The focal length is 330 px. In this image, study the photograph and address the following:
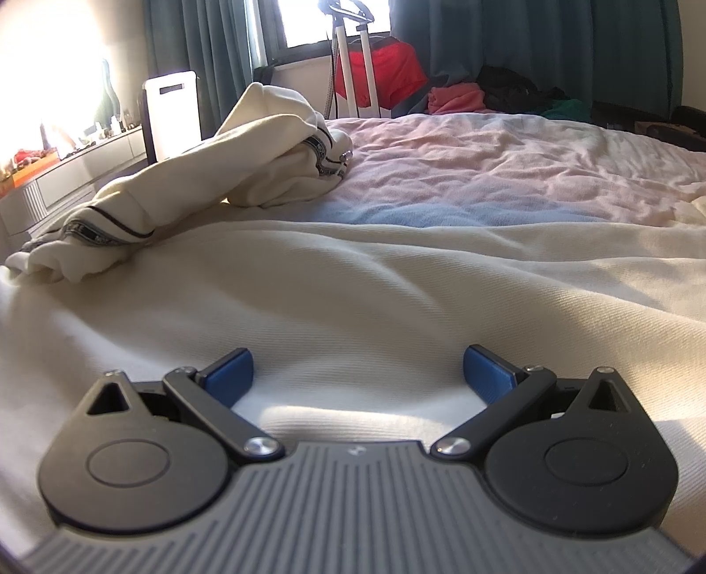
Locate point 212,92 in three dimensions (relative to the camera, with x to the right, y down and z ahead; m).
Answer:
(-0.824, -1.033, 1.509)

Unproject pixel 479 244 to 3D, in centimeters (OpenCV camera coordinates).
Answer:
(7.5, -2.0, 19.6)

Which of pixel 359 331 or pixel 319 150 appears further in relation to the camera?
pixel 319 150

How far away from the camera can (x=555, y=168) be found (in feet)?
1.07

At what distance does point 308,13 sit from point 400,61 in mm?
801

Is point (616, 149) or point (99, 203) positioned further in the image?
point (616, 149)

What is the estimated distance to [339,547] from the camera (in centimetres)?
3.7

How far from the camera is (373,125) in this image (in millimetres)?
523

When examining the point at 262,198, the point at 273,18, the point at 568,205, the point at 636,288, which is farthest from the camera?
the point at 273,18

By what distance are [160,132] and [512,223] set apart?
136.2 centimetres

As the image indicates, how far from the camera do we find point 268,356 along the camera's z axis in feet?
0.52

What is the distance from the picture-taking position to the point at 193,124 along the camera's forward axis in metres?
1.25

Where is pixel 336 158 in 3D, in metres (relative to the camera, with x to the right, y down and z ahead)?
(-0.027, -0.139, 0.368)

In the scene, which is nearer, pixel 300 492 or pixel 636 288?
pixel 300 492

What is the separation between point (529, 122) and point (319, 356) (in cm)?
53.7

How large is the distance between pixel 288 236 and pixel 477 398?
15.0 centimetres

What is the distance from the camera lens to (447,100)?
1164 millimetres

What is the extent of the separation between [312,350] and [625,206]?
320mm

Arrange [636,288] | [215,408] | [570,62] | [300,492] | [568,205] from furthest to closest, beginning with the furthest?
[570,62] → [568,205] → [636,288] → [215,408] → [300,492]

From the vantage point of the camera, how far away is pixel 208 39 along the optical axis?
4.411 ft

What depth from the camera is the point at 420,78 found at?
1098 mm

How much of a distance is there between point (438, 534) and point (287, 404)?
0.11m

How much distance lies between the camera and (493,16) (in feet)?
3.44
